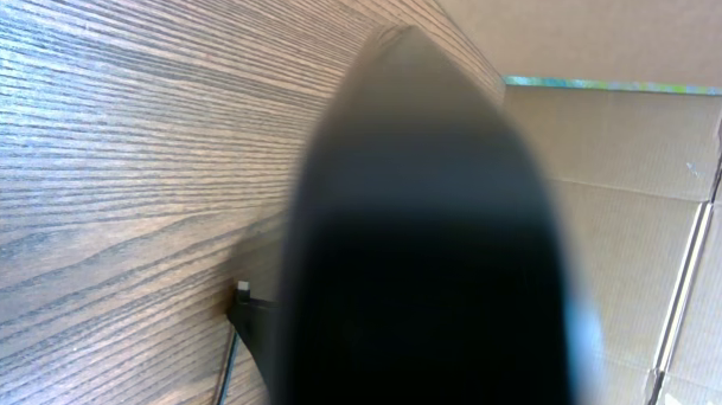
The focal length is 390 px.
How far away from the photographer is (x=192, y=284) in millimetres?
257

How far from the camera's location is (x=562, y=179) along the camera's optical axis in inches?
35.38

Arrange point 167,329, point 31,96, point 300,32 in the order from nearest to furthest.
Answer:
point 31,96 < point 167,329 < point 300,32

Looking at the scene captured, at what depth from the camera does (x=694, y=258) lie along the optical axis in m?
0.772

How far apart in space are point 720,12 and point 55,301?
67.8 centimetres

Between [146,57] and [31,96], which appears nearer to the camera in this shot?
[31,96]

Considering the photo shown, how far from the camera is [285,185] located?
31.8cm

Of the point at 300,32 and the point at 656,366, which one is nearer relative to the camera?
the point at 300,32

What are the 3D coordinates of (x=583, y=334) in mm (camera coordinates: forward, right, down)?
(889, 524, 311)

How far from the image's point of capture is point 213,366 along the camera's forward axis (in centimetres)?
28.6

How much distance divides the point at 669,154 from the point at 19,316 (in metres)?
1.014

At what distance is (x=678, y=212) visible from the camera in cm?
78.2

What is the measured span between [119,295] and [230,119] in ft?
0.415

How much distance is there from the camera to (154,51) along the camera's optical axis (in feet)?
0.685

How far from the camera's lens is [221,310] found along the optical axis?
28.2 centimetres

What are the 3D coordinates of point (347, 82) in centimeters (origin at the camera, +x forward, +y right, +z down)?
(36.8, -1.2, -11.5)

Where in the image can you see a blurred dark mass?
(423,254)

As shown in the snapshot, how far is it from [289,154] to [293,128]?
2.1 centimetres
